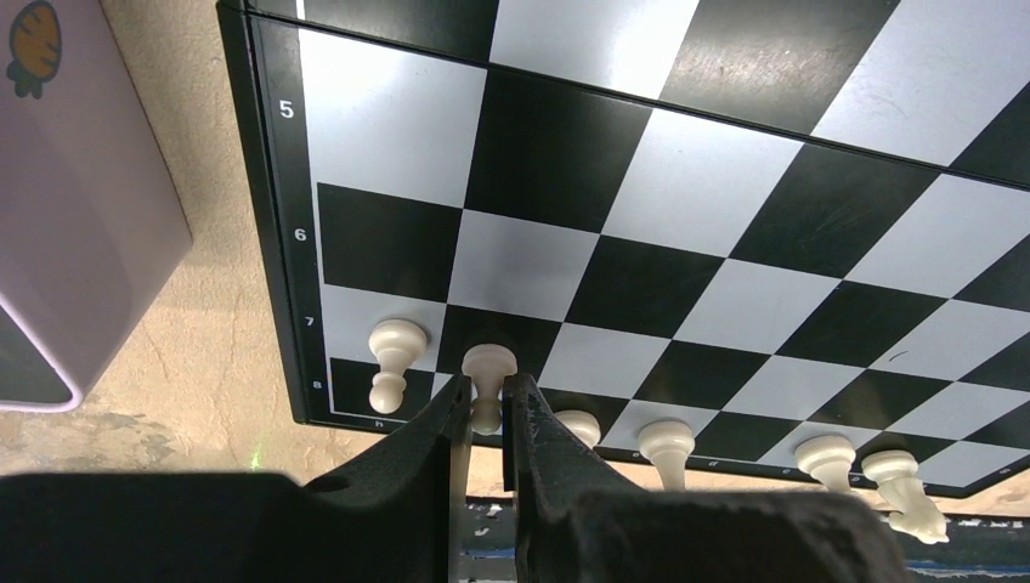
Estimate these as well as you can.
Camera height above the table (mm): 108
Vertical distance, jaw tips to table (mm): 25
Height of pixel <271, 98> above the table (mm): 16
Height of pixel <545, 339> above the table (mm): 16
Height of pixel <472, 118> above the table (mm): 16
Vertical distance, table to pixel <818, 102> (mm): 16
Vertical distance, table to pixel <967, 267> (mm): 15
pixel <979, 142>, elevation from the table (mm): 16
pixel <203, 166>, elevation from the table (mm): 0
